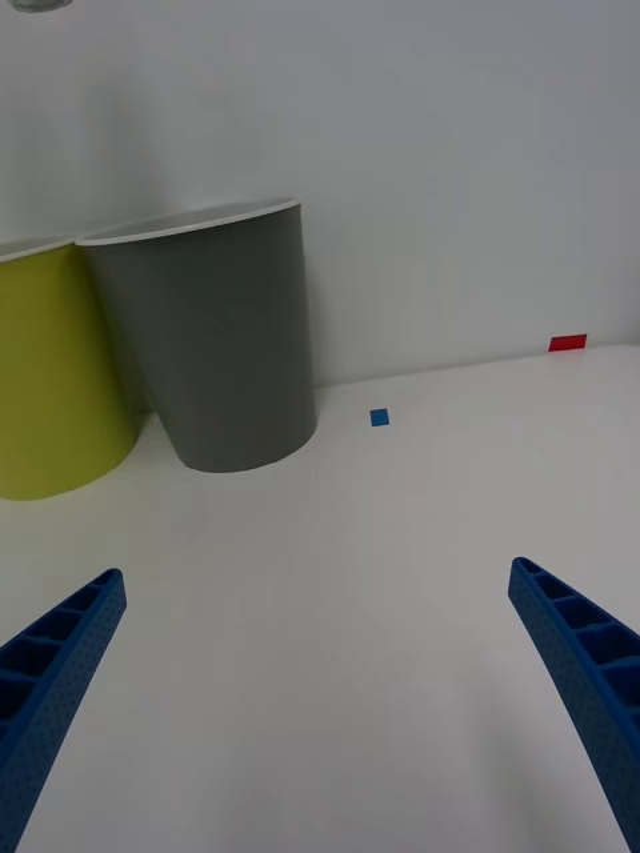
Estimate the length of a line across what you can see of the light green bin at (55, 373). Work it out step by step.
Physical size ~ 25.6 cm
Edges: (73, 244), (73, 489)
Size in pixels = 489 - 244 = 245 px
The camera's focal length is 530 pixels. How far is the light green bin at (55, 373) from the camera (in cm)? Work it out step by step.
Depth = focal length * physical size / size in pixels = 530 * 25.6 / 245 = 55.4 cm
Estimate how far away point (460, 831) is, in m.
0.227
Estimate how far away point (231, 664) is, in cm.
33.2
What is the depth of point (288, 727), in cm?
28.6
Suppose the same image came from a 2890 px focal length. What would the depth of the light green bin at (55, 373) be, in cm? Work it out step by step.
Depth = focal length * physical size / size in pixels = 2890 * 25.6 / 245 = 302.0 cm
